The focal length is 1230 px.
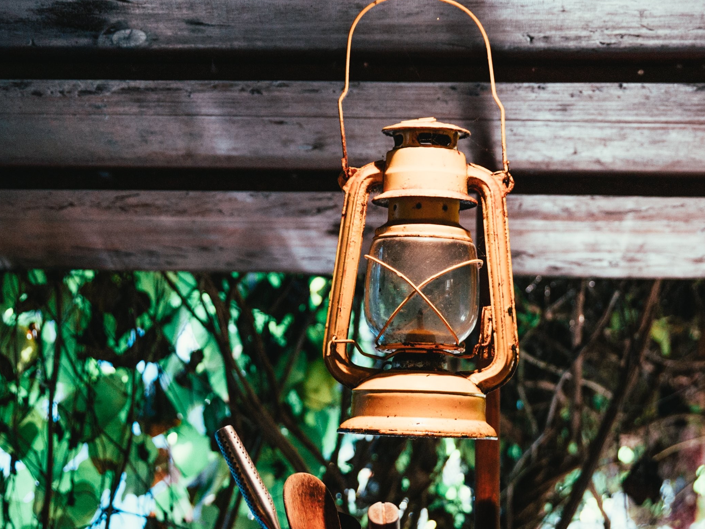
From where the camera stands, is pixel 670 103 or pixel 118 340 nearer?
pixel 670 103

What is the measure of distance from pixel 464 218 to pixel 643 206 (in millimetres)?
295

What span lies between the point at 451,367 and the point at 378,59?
50cm

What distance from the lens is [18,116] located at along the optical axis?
176cm

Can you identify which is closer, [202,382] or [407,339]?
[407,339]

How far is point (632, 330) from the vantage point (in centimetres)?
285

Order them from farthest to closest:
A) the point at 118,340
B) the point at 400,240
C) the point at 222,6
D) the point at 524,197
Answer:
1. the point at 118,340
2. the point at 524,197
3. the point at 222,6
4. the point at 400,240

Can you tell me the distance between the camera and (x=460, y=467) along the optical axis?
2768 mm

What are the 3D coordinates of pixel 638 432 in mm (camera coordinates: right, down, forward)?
(697, 409, 2945)

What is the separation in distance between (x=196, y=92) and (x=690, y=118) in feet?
2.22

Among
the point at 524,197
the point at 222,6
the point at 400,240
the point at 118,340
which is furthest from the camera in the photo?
the point at 118,340

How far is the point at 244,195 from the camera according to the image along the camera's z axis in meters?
1.91

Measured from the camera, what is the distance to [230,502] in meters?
2.65

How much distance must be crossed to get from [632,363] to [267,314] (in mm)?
820

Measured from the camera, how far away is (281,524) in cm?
191

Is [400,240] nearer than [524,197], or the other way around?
[400,240]

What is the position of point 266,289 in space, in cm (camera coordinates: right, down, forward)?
(-19, 6, 271)

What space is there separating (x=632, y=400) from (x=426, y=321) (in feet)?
5.85

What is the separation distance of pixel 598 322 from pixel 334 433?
675 millimetres

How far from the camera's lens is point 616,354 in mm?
2905

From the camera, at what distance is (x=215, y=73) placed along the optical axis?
5.47 feet

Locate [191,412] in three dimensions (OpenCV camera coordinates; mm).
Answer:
(-354, 326, 2701)

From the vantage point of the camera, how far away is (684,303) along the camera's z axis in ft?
9.49
